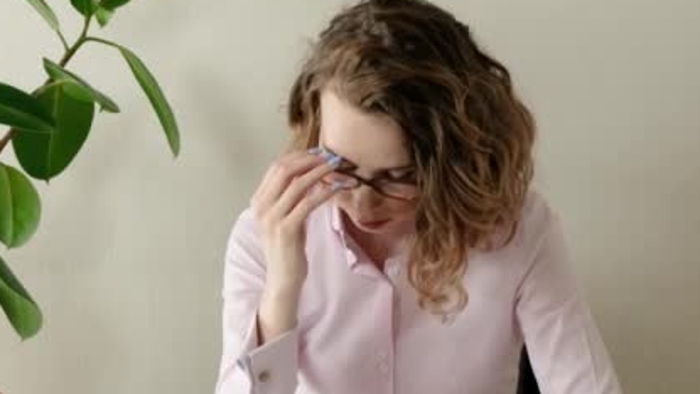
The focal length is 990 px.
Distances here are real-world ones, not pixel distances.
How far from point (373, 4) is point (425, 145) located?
0.69 feet

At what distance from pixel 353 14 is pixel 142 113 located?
0.78 meters

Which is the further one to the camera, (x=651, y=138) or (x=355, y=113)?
(x=651, y=138)

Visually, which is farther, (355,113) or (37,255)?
(37,255)

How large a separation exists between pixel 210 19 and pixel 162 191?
351mm

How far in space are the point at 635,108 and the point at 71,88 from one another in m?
0.98

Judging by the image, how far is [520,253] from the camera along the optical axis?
134 centimetres

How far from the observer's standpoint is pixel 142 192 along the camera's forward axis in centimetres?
195

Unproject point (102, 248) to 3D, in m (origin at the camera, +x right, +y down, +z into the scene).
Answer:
(-0.50, 0.10, 1.99)

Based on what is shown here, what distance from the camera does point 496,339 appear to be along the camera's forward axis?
1362 mm

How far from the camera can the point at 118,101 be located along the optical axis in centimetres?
192

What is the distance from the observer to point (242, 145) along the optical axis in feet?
6.25

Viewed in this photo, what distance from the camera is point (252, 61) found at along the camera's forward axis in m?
1.86

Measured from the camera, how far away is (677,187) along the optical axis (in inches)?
70.0

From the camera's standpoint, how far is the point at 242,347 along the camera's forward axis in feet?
4.09

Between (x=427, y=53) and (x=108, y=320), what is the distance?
1.10m

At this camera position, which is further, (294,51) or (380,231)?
(294,51)

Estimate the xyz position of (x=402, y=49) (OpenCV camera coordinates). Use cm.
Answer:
(6, -18, 119)

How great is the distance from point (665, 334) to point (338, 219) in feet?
2.62

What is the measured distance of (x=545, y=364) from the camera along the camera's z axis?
4.33 ft

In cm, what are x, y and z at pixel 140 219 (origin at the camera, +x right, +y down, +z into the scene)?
(-42, 5, 196)
